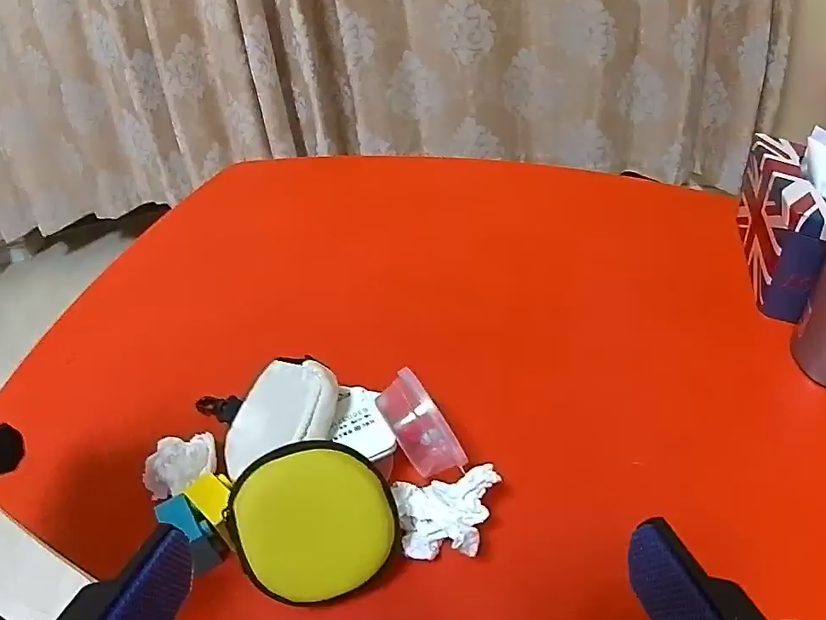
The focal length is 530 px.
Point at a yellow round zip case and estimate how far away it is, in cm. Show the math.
Location: (310, 511)
Endpoints: (276, 448), (348, 592)
Span in pixels = sqrt((348 - 276)^2 + (592 - 448)^2) = 161 px
Physical span ≈ 7.4 cm
Depth = focal length * physical span / span in pixels = 530 * 7.4 / 161 = 24.4 cm
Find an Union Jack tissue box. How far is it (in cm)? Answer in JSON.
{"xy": [788, 222], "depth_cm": 28.6}
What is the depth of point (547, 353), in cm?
34.1
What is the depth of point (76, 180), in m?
1.312
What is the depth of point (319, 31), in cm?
100.9
